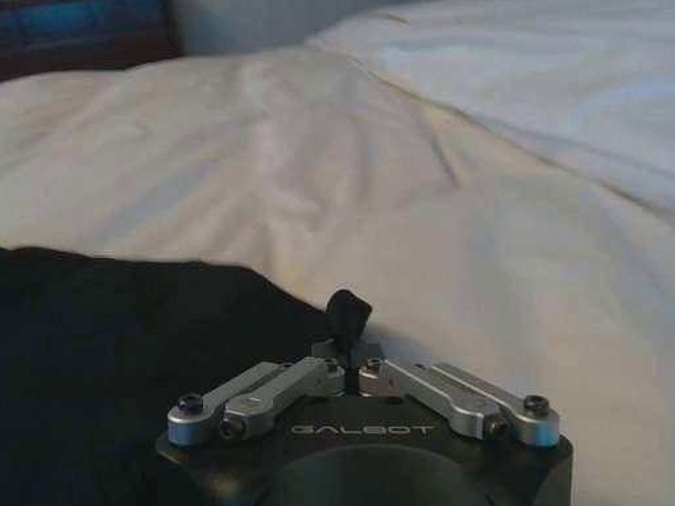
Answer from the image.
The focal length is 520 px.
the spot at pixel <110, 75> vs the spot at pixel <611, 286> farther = spot at pixel <110, 75>
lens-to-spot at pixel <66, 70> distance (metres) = 2.609
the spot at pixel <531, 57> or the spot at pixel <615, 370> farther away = spot at pixel <531, 57>
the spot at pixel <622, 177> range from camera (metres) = 0.354
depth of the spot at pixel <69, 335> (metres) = 0.278
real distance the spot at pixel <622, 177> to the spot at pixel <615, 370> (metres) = 0.188
